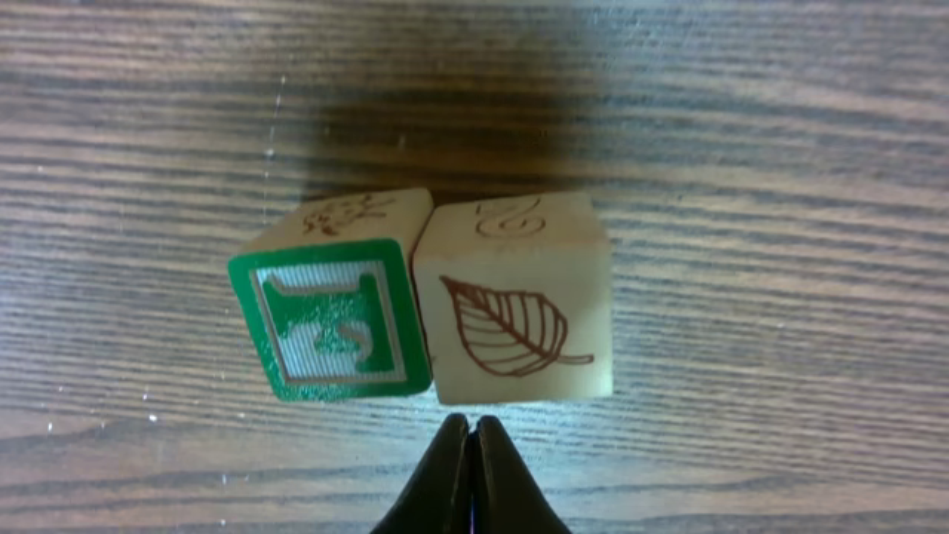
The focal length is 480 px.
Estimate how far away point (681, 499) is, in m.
0.129
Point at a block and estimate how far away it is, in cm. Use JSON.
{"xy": [512, 258], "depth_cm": 7.3}
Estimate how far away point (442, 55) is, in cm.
9.0
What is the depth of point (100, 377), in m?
0.127
